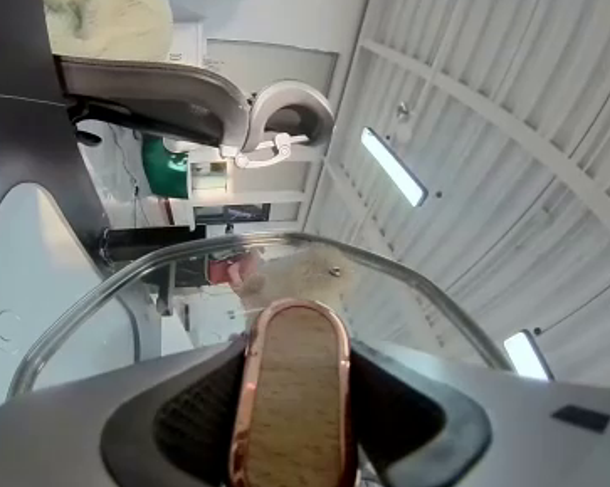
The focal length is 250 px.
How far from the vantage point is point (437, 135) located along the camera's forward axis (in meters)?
2.08

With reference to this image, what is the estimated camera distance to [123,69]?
0.21 meters

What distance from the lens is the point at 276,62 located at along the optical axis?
273.2 centimetres

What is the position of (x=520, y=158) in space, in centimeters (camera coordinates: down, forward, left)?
(-55.2, 140.9, -151.5)

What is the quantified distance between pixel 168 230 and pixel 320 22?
3341mm

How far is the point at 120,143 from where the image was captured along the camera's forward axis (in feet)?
6.62

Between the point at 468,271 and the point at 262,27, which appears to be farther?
the point at 262,27

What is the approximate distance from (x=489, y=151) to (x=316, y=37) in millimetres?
2445

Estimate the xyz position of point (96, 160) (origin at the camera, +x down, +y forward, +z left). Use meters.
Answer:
(-0.642, 1.627, 1.704)

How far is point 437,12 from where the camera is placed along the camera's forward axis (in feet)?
5.50

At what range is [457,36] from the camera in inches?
62.41

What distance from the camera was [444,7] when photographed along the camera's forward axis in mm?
1586

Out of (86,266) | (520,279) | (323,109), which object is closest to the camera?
(86,266)

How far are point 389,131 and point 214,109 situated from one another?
289.8 centimetres

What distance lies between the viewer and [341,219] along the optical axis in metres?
3.99

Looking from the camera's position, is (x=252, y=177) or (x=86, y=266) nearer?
(x=86, y=266)

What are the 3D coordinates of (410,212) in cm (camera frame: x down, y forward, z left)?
(-31.9, 259.3, -113.8)

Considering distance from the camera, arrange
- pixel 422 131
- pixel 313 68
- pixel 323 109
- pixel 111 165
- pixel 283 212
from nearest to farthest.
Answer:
pixel 323 109, pixel 111 165, pixel 422 131, pixel 313 68, pixel 283 212

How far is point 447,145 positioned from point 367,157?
1338mm

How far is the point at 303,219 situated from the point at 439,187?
9.980 ft

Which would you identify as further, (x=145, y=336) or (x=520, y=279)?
(x=520, y=279)

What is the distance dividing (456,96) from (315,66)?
204.6cm

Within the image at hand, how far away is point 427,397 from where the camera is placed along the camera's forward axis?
65mm
